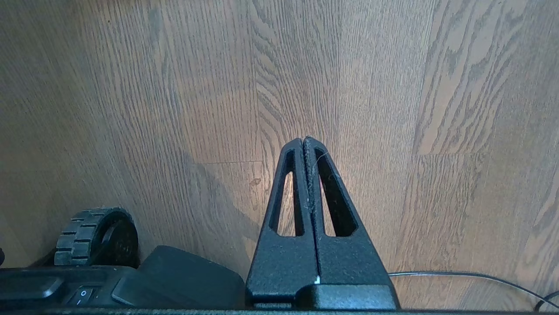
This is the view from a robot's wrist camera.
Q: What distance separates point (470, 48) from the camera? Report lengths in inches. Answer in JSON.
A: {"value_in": 15.5}
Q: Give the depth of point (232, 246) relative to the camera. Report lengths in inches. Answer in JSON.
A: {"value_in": 21.8}
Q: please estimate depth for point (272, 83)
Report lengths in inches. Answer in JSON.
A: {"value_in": 16.6}
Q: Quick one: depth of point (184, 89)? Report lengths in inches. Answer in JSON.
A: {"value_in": 16.9}
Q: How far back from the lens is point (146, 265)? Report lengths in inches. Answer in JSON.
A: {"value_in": 18.5}
